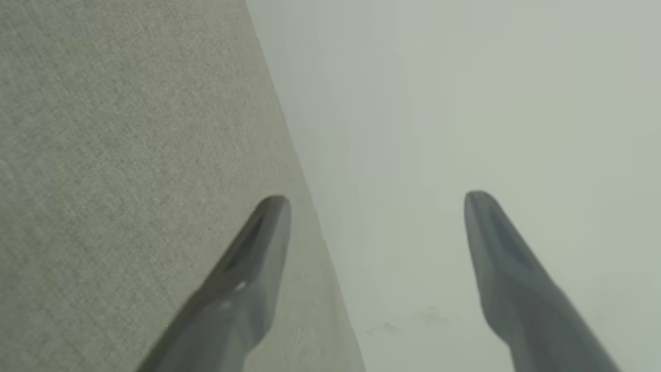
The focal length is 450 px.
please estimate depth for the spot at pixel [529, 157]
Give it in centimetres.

67.8 centimetres

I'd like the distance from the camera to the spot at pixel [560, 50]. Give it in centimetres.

57.1 centimetres

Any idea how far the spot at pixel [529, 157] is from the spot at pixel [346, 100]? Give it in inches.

12.1 inches

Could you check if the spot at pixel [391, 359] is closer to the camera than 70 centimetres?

No

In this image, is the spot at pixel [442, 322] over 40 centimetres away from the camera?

Yes

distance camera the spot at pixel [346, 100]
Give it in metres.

0.664 metres

